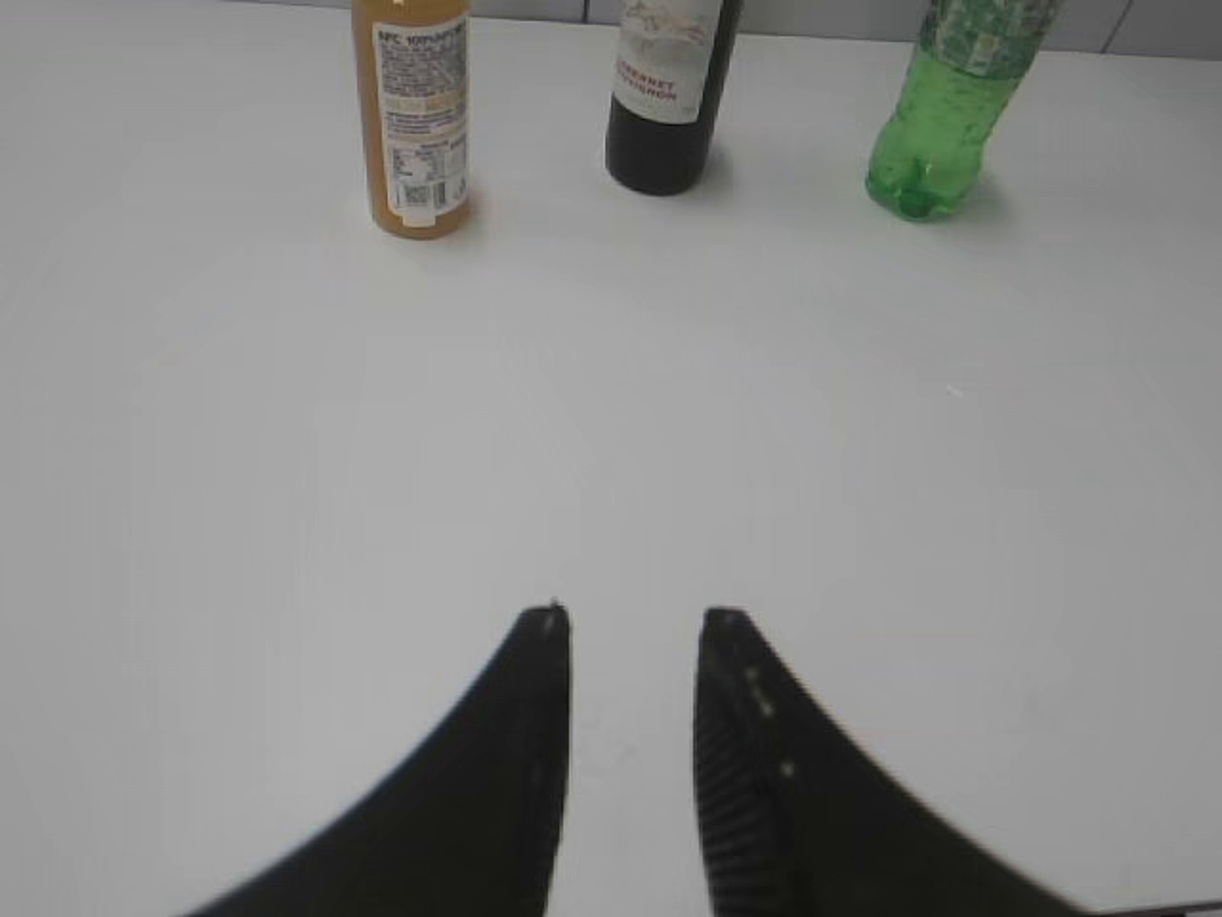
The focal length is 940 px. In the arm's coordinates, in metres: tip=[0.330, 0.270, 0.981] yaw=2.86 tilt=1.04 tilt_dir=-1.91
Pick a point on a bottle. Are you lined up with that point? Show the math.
Bottle: pixel (409, 39)
Going straight down, the gripper lands: below the image
Gap right in the image ≈ -0.080 m
Gap up in the image ≈ 0.323 m
Image right, in the arm's axes = (cos(yaw), sin(yaw)) = (cos(2.86), sin(2.86)) = (-0.961, 0.278)
Image up, in the arm's axes = (-sin(yaw), cos(yaw)) = (-0.278, -0.961)
Move = gap right · image right + gap up · image up = -0.080 · (-0.961, 0.278) + 0.323 · (-0.278, -0.961) = (-0.013, -0.333) m
Target = tip + move = (0.330, 0.270) + (-0.013, -0.333) = (0.317, -0.063) m
Length of the move = √((-0.013)² + (-0.333)²) = 0.333 m
Lined up (within 0.02 m)? 0.333 ≥ 0.02, so no
